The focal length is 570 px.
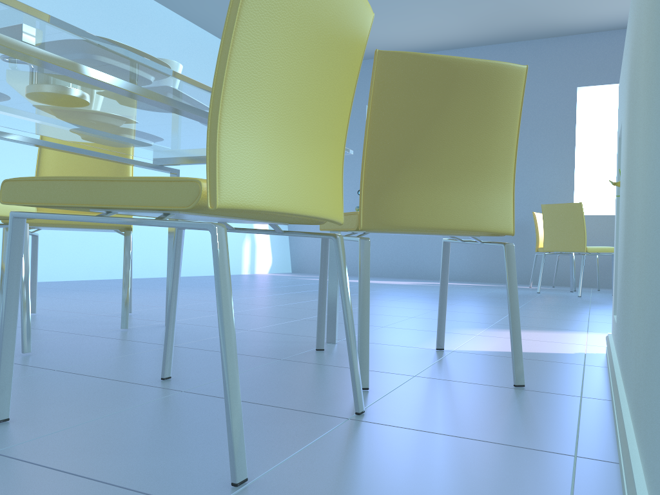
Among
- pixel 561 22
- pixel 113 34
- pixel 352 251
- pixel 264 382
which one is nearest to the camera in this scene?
pixel 264 382

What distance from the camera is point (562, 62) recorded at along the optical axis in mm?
5714

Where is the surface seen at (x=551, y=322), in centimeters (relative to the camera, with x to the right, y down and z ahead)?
(97, 33, 249)

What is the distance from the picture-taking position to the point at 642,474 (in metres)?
0.59

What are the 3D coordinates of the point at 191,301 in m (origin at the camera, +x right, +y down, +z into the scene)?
(-0.71, 0.28, 2.91)

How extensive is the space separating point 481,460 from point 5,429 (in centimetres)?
70

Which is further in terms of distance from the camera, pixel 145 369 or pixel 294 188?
pixel 145 369

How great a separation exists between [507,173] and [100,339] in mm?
1233

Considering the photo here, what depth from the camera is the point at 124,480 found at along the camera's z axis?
2.25 feet

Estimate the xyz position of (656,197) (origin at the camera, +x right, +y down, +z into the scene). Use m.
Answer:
(0.31, -0.05, 0.54)

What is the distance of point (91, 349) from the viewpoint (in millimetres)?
1533

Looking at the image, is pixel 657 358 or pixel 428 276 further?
pixel 428 276

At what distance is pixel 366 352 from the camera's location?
1.18 meters

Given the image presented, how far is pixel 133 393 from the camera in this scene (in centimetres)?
109

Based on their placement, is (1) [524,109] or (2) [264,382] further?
(1) [524,109]

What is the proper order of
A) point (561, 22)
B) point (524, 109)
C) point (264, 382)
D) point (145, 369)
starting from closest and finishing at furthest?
point (264, 382) → point (145, 369) → point (561, 22) → point (524, 109)

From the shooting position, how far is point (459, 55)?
6.15m

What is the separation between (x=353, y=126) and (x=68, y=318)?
4976mm

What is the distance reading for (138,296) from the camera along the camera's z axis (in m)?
3.11

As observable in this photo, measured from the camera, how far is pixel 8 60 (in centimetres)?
94

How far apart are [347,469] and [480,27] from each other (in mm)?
5586

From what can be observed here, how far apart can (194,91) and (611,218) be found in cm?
532

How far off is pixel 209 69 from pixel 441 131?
512 cm
